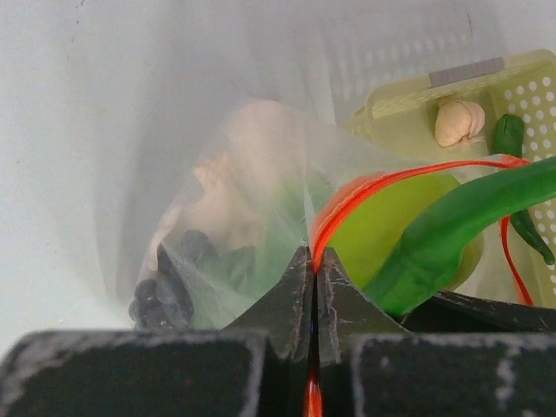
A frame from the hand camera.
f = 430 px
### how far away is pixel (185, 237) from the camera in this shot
371 mm

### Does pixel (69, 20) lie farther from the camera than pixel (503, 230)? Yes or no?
No

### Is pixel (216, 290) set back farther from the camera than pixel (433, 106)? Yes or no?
No

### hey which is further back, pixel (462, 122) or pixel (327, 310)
Pixel (462, 122)

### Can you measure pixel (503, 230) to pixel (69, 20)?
456 mm

